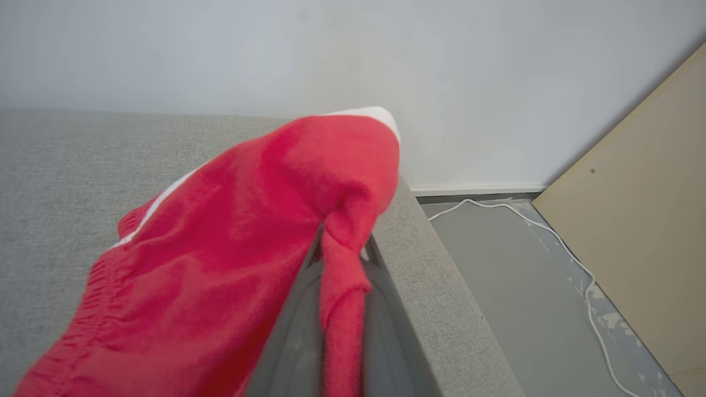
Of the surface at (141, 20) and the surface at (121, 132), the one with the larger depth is the surface at (141, 20).
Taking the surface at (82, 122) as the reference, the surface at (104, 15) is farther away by 3 inches.
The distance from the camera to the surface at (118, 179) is 7 inches.
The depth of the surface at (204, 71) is 14 inches.
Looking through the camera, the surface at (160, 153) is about 7 inches away.
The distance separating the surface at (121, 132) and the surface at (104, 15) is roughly 8 inches.
